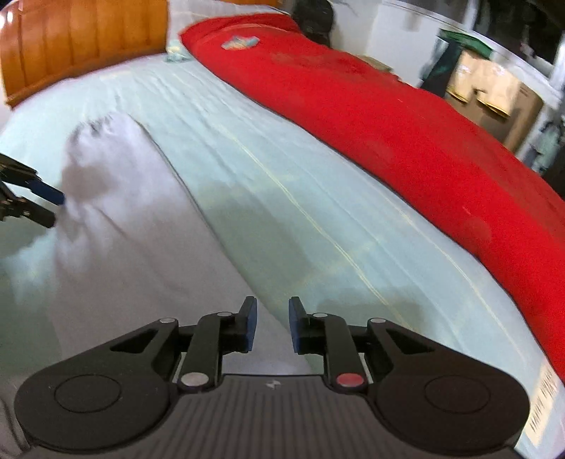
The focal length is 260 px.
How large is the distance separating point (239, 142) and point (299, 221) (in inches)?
8.24

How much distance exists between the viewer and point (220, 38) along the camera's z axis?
67.0cm

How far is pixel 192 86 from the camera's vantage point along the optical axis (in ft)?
2.01

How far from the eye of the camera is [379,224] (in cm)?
35.5

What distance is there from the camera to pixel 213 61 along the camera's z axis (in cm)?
64.0

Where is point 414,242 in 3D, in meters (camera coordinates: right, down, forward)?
(0.190, -0.004, 0.342)

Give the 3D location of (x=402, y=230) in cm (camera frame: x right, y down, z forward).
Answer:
(17.7, -2.1, 35.5)

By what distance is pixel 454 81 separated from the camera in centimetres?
99.5

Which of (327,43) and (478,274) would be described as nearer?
(478,274)

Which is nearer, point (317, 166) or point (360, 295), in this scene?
point (360, 295)

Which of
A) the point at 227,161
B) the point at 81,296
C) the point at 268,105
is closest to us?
the point at 81,296

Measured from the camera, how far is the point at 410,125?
1.266 feet

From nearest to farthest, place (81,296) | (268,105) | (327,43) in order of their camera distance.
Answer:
1. (81,296)
2. (268,105)
3. (327,43)

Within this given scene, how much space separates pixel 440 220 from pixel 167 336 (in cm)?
40.0

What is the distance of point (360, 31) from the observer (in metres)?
1.67

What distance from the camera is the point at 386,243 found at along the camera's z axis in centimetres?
33.3

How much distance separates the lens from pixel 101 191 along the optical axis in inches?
12.71

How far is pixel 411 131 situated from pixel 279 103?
10.51 inches

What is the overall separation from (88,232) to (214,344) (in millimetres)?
306

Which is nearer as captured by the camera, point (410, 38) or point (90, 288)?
point (90, 288)

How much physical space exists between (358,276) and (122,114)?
59.3 cm

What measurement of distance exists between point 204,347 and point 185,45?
117.0 cm

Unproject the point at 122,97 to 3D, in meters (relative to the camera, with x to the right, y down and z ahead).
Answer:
(-0.431, -0.405, 0.543)
